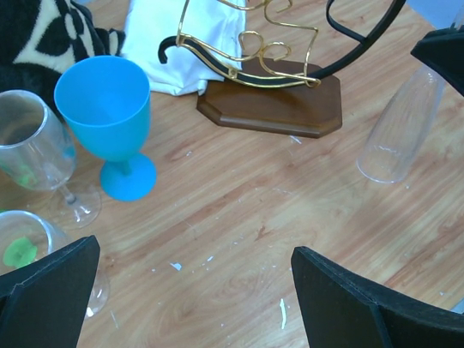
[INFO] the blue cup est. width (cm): 7.4
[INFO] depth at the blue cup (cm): 34.4
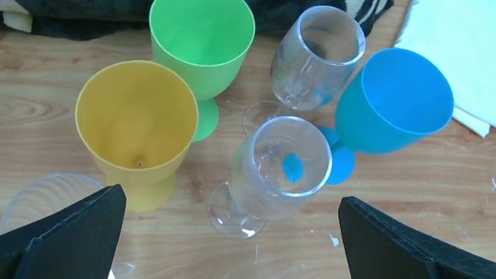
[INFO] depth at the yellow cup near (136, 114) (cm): 32.3
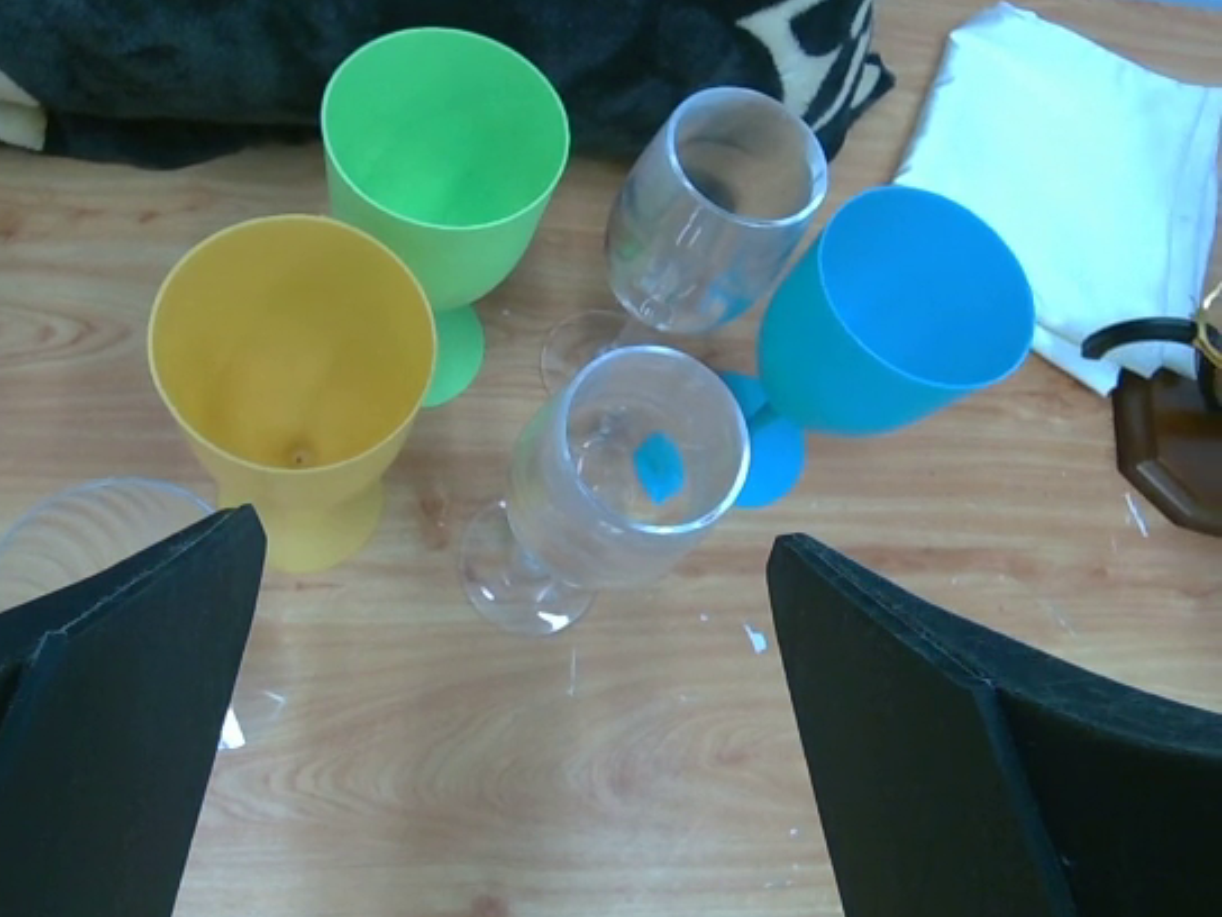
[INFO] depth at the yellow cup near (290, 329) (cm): 31.8
